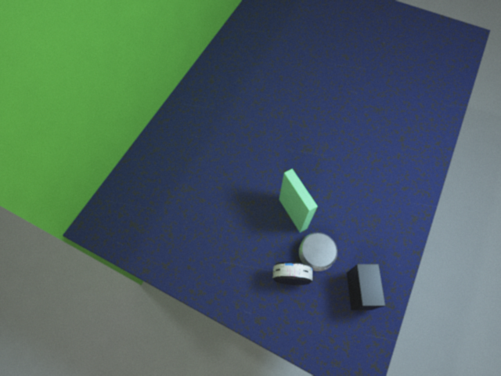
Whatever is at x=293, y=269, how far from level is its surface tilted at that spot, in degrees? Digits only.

4

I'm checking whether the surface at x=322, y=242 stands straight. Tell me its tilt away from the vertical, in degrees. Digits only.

90

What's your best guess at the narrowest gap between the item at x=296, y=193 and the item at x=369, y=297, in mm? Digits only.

136

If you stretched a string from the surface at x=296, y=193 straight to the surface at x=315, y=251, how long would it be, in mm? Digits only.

153

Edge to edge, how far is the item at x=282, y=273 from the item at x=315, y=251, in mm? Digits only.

7

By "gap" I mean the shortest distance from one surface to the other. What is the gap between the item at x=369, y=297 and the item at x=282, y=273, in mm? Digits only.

87

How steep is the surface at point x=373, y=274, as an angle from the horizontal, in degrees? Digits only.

0

